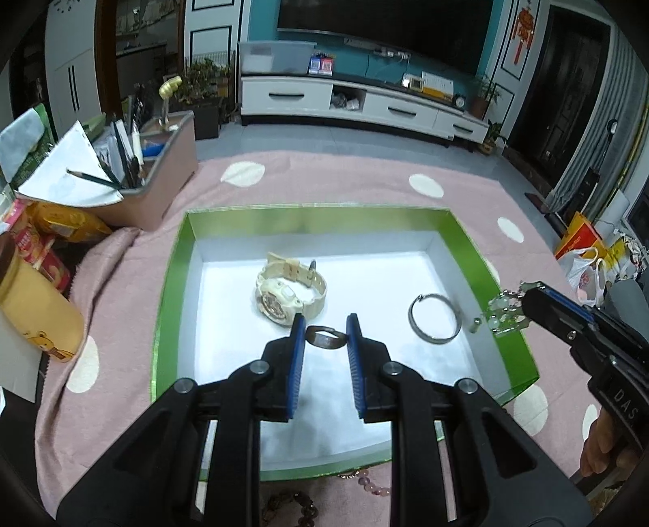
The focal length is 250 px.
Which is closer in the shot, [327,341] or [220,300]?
[327,341]

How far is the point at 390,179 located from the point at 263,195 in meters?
0.218

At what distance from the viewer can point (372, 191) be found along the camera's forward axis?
1.242ft

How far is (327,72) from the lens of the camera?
1352mm

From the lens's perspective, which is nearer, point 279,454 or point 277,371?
point 277,371

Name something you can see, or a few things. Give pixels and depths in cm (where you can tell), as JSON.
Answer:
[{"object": "glossy green box", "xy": [175, 279], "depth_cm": 16.4}, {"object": "flat ring", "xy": [324, 337]}]

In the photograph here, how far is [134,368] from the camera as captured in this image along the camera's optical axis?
0.529 ft

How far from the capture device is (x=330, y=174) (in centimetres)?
39.1

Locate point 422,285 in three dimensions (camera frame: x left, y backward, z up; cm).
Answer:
(-11.1, -26.9, -3.2)

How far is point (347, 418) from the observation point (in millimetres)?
170

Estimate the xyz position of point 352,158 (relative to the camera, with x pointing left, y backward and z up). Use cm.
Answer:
(-5.2, -43.1, 18.1)

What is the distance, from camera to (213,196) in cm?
32.0

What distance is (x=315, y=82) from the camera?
1.322m

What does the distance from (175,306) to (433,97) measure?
7.040 feet

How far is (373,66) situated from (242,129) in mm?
1123

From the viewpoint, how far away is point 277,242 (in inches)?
9.58

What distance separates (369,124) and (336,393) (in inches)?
72.96

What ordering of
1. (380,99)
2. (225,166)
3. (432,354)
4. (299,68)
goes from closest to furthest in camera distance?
(432,354), (225,166), (299,68), (380,99)
